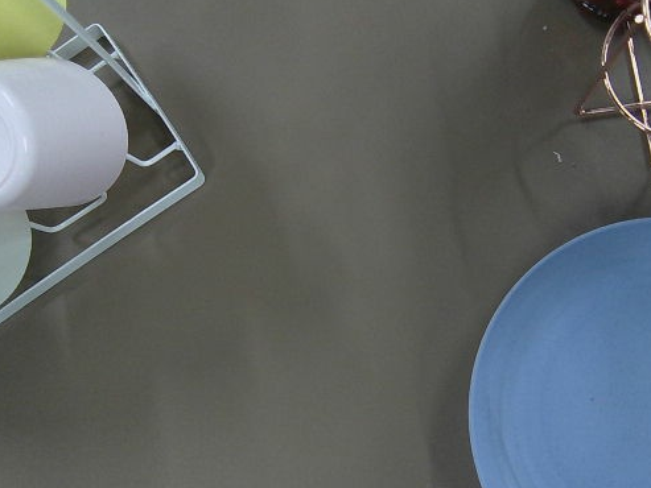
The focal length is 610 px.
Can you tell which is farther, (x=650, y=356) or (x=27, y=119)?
(x=650, y=356)

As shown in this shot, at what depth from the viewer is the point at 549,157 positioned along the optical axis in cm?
38.5

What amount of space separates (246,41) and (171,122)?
0.074 metres

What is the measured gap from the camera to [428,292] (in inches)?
14.93

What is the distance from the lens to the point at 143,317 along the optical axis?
397 millimetres

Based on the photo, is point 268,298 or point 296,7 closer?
point 268,298

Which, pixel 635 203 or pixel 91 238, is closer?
pixel 635 203

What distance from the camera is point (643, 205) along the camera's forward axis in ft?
1.226

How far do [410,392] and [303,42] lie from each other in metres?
0.239

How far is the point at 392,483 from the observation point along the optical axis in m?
0.361

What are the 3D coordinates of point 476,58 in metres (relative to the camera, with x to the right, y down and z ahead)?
(0.098, -0.121, 0.402)

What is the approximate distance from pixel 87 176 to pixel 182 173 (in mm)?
113

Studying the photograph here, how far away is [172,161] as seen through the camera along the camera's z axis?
412 mm

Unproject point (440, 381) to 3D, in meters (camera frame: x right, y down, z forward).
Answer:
(0.070, 0.084, 0.369)

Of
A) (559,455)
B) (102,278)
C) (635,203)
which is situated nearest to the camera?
(559,455)

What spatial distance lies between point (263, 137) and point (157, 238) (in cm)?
9.5

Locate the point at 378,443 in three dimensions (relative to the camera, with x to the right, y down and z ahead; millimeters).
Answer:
(32, 121, 366)

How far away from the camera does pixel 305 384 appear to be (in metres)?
0.377

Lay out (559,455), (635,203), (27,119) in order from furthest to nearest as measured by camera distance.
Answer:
(635,203) → (559,455) → (27,119)

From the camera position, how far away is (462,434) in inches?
14.24

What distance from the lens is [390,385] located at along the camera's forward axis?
37.2 cm

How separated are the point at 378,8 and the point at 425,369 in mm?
240

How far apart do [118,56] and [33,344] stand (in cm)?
19.7
